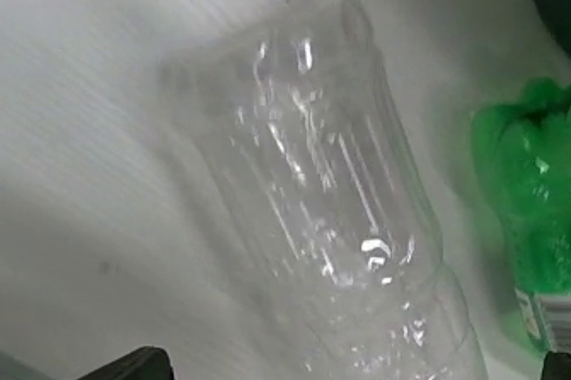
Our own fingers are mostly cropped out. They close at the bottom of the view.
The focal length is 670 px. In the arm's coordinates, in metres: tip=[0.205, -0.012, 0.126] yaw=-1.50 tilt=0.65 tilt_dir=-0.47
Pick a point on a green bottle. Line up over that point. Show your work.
Green bottle: pixel (556, 155)
Going straight down, the gripper lands at: (257, 247)
Offset right in the picture: about 0.095 m
Offset up in the picture: about 0.032 m
Picture right, in the arm's axes = (cos(yaw), sin(yaw)) = (cos(-1.50), sin(-1.50)) = (0.071, -0.997)
Picture up, in the arm's axes = (-sin(yaw), cos(yaw)) = (0.997, 0.071)
Move = offset right * picture right + offset up * picture up = 0.095 * (0.071, -0.997) + 0.032 * (0.997, 0.071) = (0.039, -0.092) m
Goal = tip + move = (0.205, -0.012) + (0.039, -0.092) = (0.244, -0.104) m
Distance to move = sqrt(0.039^2 + (-0.092)^2) = 0.100 m
Lined up before moving (within 0.02 m)? 0.100 >= 0.02, so no
